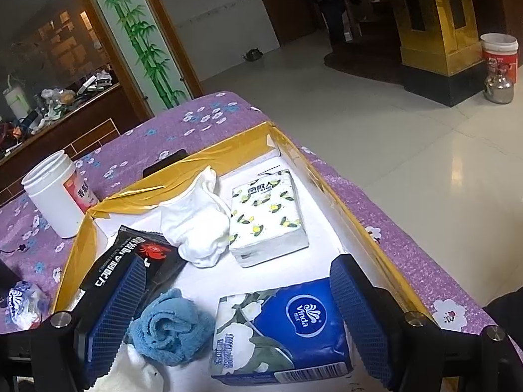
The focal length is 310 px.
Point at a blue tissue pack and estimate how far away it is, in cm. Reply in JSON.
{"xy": [282, 332], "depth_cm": 14.1}
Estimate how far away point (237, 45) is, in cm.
438.9
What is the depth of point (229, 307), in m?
0.170
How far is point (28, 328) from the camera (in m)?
0.254
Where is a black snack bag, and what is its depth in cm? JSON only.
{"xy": [127, 261], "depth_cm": 10.8}
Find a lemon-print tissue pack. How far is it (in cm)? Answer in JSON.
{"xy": [266, 214], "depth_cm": 22.3}
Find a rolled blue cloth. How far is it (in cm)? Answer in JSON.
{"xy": [170, 326], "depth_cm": 16.5}
